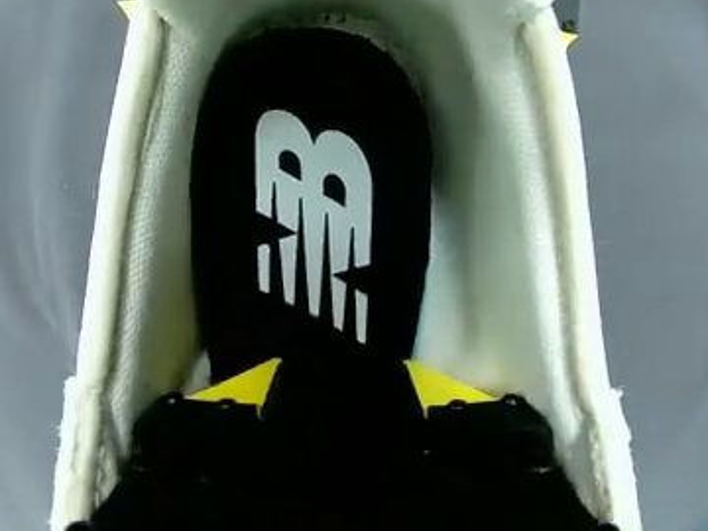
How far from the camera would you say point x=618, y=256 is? 0.139 m
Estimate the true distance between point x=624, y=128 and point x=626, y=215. 0.034 m
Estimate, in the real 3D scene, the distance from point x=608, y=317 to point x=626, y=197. 0.048 m
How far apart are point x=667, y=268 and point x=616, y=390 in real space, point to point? 0.056 m
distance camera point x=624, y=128 0.131 m
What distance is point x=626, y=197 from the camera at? 0.135 m
